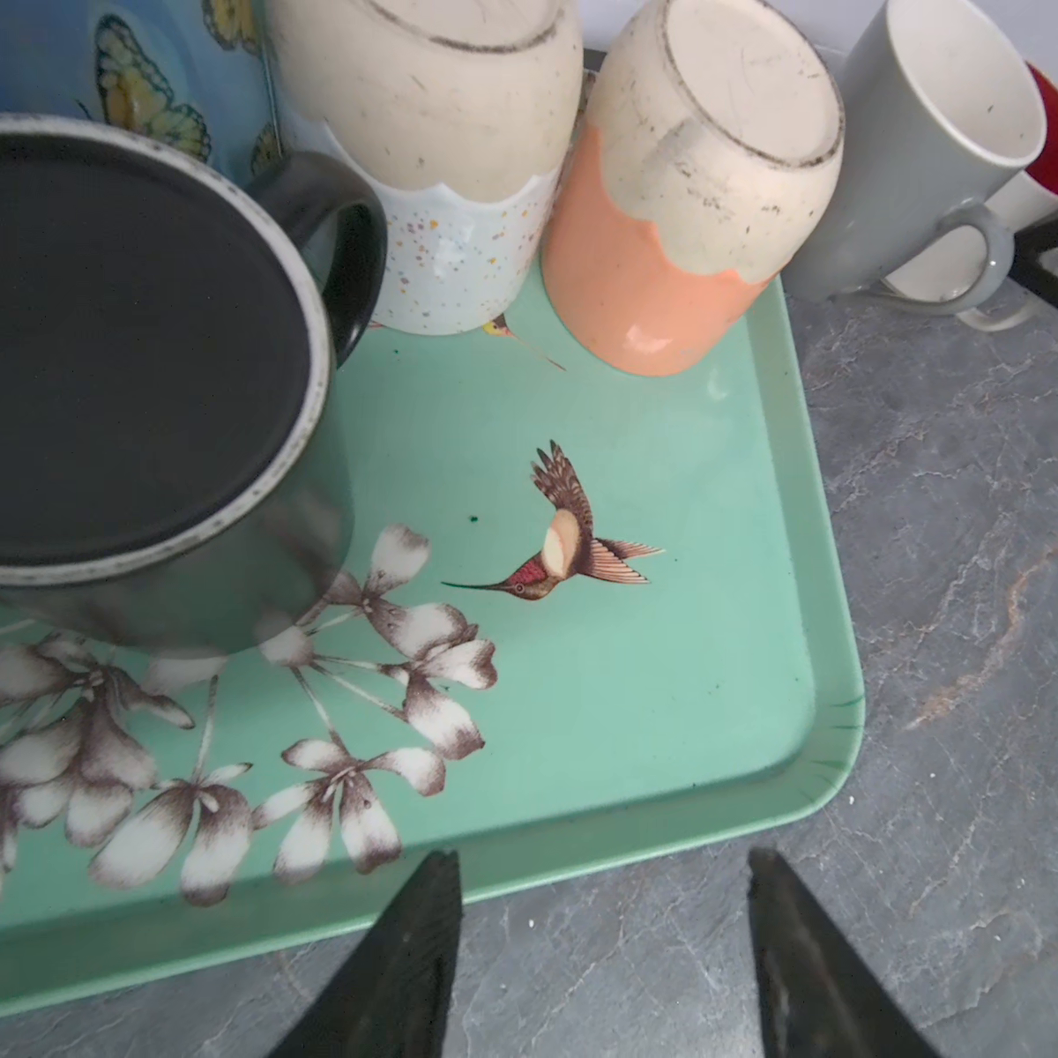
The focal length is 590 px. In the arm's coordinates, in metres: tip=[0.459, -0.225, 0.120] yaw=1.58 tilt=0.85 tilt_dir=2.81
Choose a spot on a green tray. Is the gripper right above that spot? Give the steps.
Green tray: at (667, 714)
Going straight down, the gripper lands at: (485, 807)
Offset right in the image ~ 0.065 m
Offset up in the image ~ 0.028 m
Image right, in the arm's axes = (cos(yaw), sin(yaw)) = (cos(1.58), sin(1.58)) = (-0.009, 1.000)
Image up, in the arm's axes = (-sin(yaw), cos(yaw)) = (-1.000, -0.009)
Move = offset right * image right + offset up * image up = 0.065 * (-0.009, 1.000) + 0.028 * (-1.000, -0.009) = (-0.029, 0.065) m
Target = tip + move = (0.459, -0.225) + (-0.029, 0.065) = (0.430, -0.160) m
Length of the move = sqrt((-0.029)**2 + 0.065**2) = 0.071 m
Lined up (within 0.02 m)? 0.071 >= 0.02, so no
